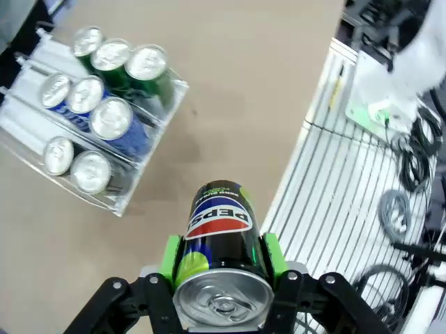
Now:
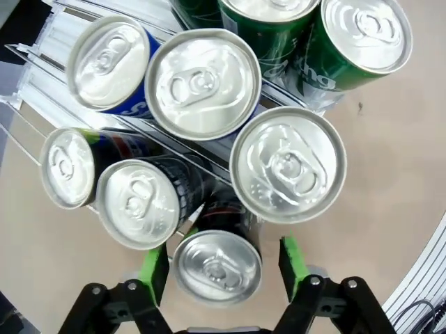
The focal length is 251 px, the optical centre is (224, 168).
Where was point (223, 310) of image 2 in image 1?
[123, 261]
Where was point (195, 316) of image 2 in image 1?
[106, 269]
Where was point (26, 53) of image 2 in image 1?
[4, 95]
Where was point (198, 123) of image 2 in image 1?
[82, 108]
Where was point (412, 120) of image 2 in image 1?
[237, 115]
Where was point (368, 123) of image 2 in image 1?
[202, 121]
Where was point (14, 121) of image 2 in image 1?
out of view
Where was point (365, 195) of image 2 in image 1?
[206, 166]
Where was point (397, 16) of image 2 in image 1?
[162, 54]
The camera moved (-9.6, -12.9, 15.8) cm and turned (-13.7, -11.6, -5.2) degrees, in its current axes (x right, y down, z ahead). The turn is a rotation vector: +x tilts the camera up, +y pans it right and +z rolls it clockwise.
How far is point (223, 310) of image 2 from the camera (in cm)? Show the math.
In image 1: (123, 261)
Lens distortion: too large to triangulate
Depth ~ 27.7 cm
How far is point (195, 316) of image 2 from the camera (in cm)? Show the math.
In image 1: (106, 269)
Lens distortion: too large to triangulate
Depth ~ 28.3 cm
